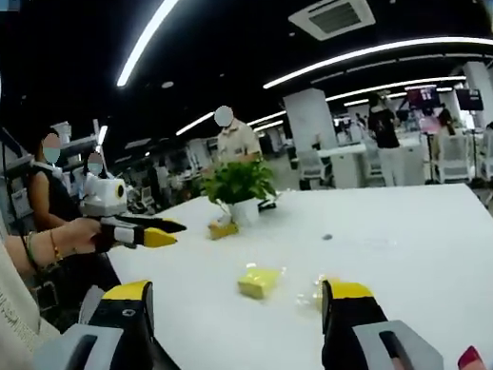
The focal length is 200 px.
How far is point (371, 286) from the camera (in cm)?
35.5
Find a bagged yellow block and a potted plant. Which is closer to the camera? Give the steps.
Bagged yellow block: at (257, 283), depth ≈ 46.2 cm
Potted plant: at (236, 185), depth ≈ 89.9 cm
Comparison: 46.2 < 89.9
Closer to the camera: bagged yellow block
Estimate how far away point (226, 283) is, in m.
0.560
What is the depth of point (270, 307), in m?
0.416
